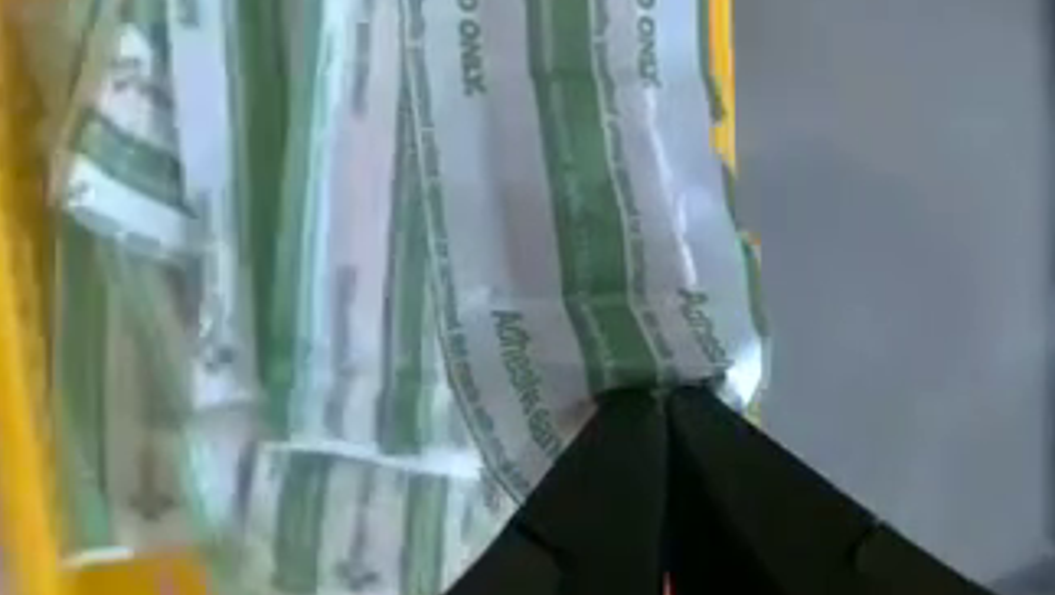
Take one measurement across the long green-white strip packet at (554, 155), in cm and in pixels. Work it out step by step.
True size ≈ 3.1 cm
Edges: (423, 174), (711, 134)
Apparent size = sqrt((711 - 423)^2 + (174 - 134)^2) = 291 px
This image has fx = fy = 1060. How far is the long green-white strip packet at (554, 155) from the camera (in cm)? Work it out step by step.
Distance from the camera = focal length * true size / apparent size = 1060 * 3.1 / 291 = 11.3 cm
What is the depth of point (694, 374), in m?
0.106
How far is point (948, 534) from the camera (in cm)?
150.6
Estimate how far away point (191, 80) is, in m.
0.150
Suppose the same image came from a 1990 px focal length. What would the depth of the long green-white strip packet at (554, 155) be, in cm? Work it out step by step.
Distance from the camera = focal length * true size / apparent size = 1990 * 3.1 / 291 = 21.2 cm
